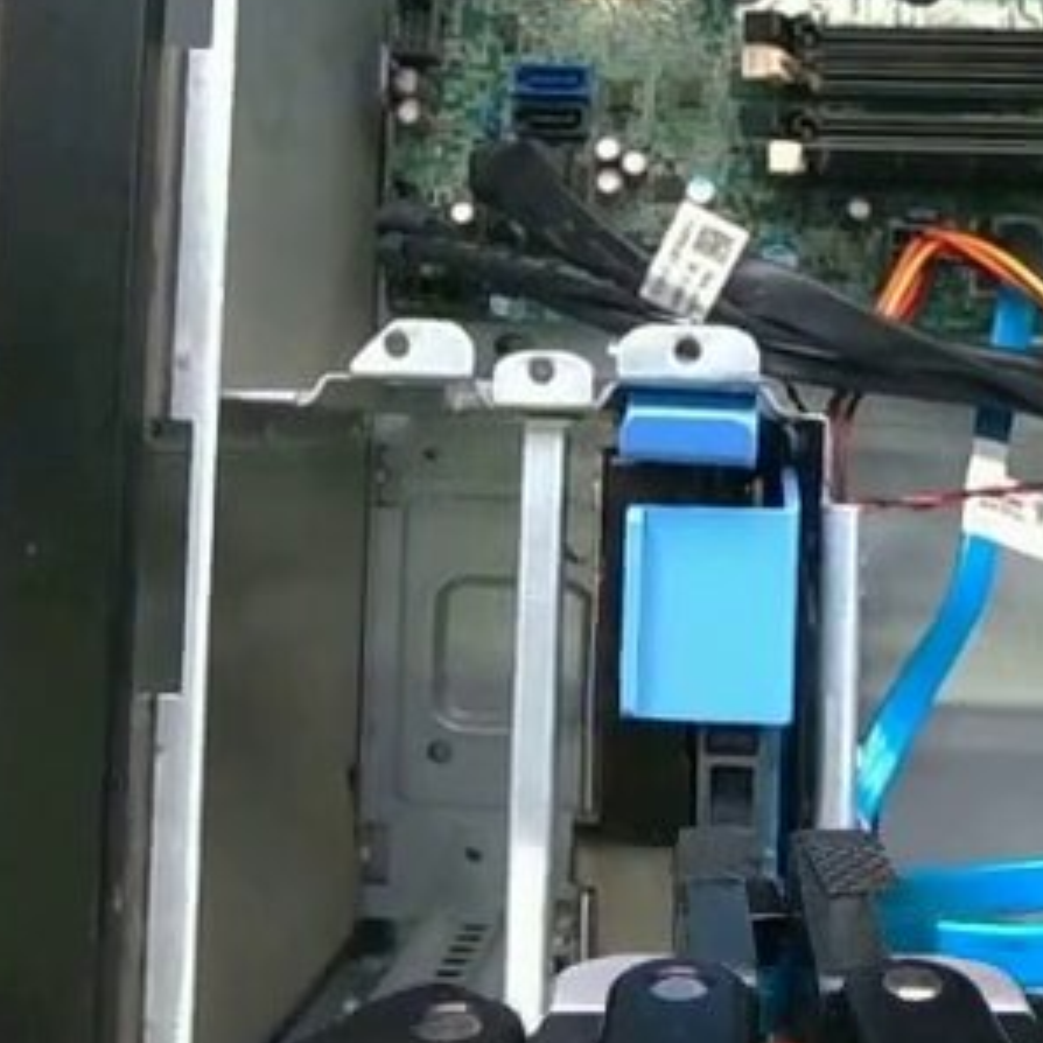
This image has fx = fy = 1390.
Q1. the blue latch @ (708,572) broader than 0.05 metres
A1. no

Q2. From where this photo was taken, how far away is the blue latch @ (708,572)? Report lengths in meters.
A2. 0.169

